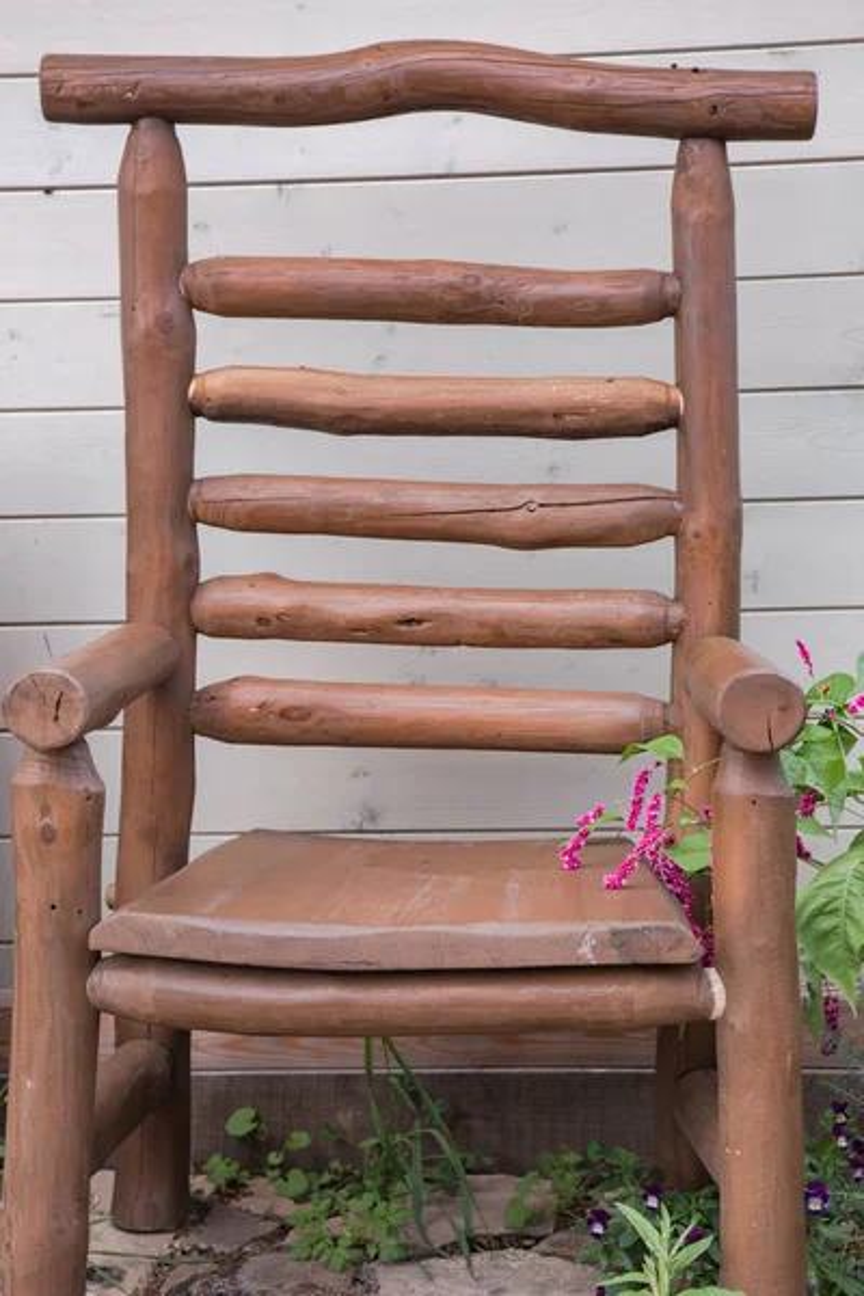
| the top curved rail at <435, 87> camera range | 2.16 meters. |
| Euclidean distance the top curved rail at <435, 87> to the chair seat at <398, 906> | 0.82 meters. |
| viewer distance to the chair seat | 1.87 meters. |
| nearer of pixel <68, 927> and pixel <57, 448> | Pixel <68, 927>. |
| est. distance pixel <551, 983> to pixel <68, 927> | 0.40 meters. |
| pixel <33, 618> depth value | 2.49 meters. |
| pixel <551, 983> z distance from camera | 1.78 meters. |
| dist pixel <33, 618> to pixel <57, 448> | 0.19 meters. |
